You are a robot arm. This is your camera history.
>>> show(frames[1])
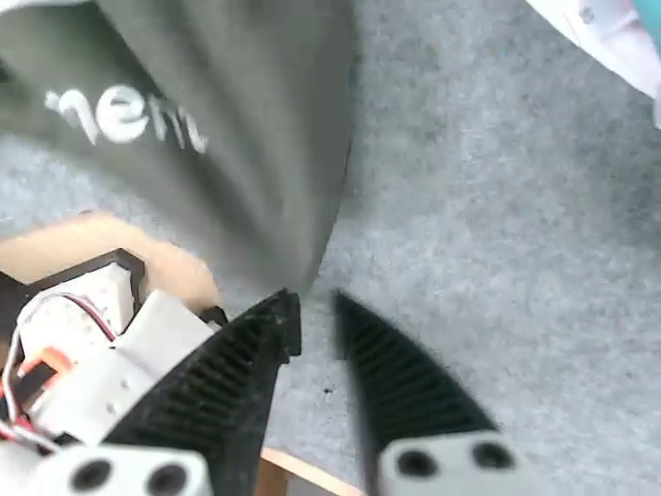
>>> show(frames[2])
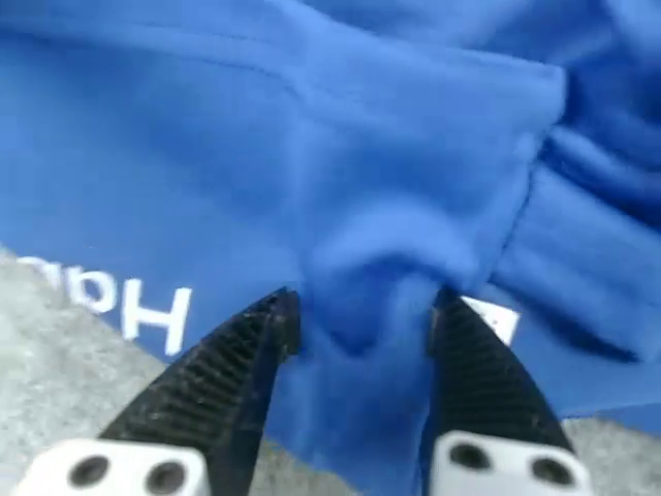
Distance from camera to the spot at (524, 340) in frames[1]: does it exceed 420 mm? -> no
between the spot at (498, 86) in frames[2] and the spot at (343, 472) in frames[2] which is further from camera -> the spot at (343, 472) in frames[2]
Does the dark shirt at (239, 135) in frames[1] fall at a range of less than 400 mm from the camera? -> yes
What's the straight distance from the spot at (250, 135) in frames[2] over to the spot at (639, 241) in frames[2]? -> 104 mm
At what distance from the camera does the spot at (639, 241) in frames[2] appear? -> 117 mm
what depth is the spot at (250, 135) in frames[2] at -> 131 mm
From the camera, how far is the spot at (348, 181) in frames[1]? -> 202 mm
